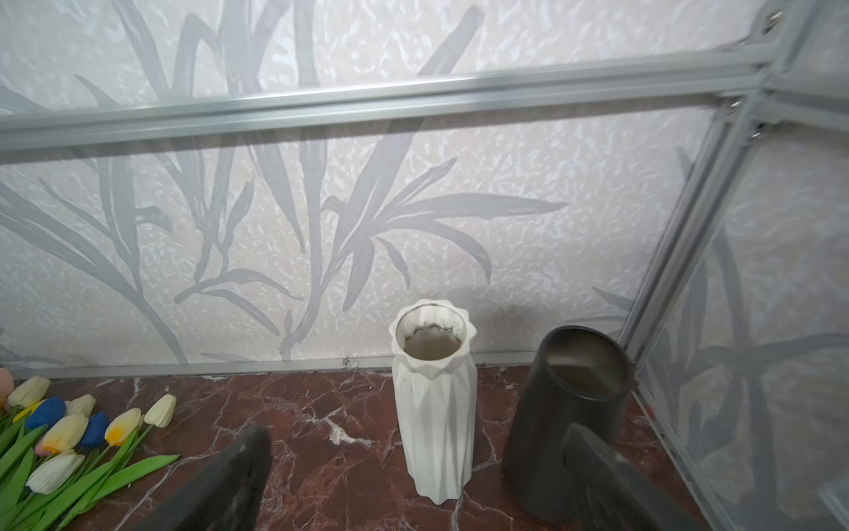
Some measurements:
What does the fluted white ceramic vase @ (434, 403) measure across? Answer in cm. Just the number.
7.1
Please tell me the depth of the dark tapered vase @ (569, 414) as seen from the camera. Answer in cm. Just the number.
23.6
